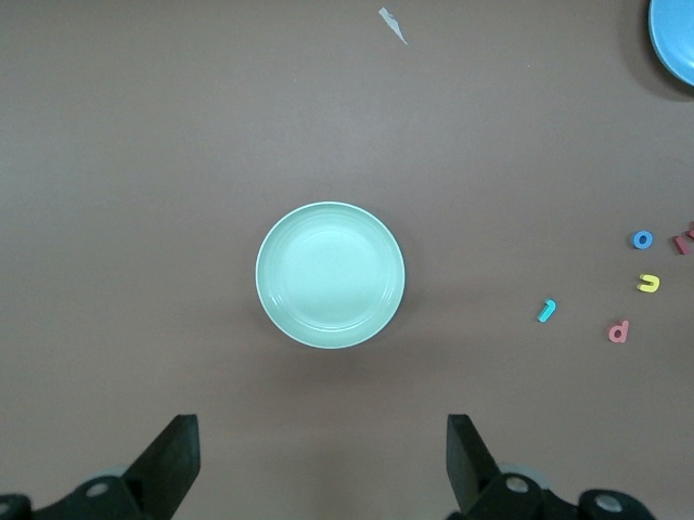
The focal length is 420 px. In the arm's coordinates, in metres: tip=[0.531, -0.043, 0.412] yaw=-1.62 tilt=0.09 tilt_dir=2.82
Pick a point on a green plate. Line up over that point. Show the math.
Green plate: at (331, 265)
Going straight down, the gripper lands at: (350, 257)
Error right in the picture ≈ -0.026 m
Error up in the picture ≈ -0.011 m
Picture right, in the arm's axes = (cos(yaw), sin(yaw)) = (cos(-1.62), sin(-1.62)) = (-0.049, -0.999)
Picture up, in the arm's axes = (-sin(yaw), cos(yaw)) = (0.999, -0.049)
Move = error right * picture right + error up * picture up = -0.026 * (-0.049, -0.999) + (-0.011) * (0.999, -0.049) = (-0.010, 0.027) m
New position = tip + move = (0.531, -0.043) + (-0.010, 0.027) = (0.521, -0.016) m
Distance to move = sqrt((-0.010)^2 + 0.027^2) = 0.029 m
Lined up to begin with (within 0.02 m)? 0.029 >= 0.02, so no
